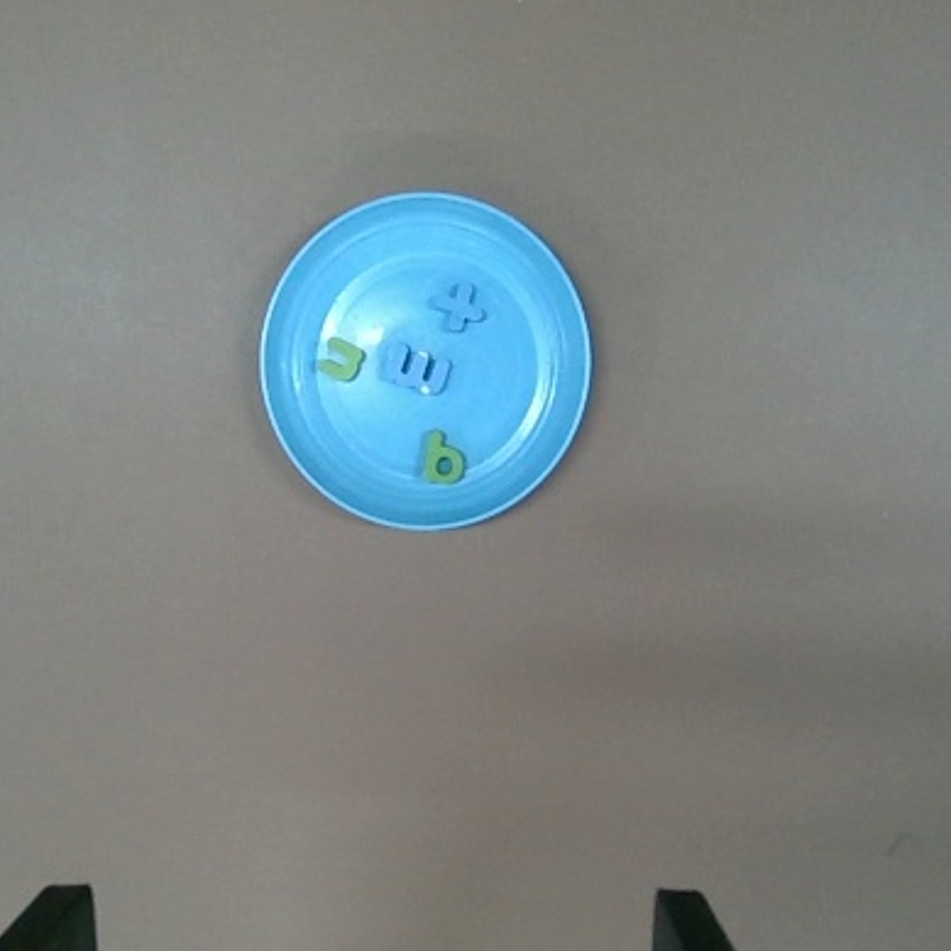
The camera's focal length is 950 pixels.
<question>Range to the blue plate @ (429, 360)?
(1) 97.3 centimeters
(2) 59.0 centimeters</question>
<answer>2</answer>
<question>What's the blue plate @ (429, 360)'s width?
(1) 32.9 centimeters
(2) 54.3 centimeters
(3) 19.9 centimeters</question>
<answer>3</answer>
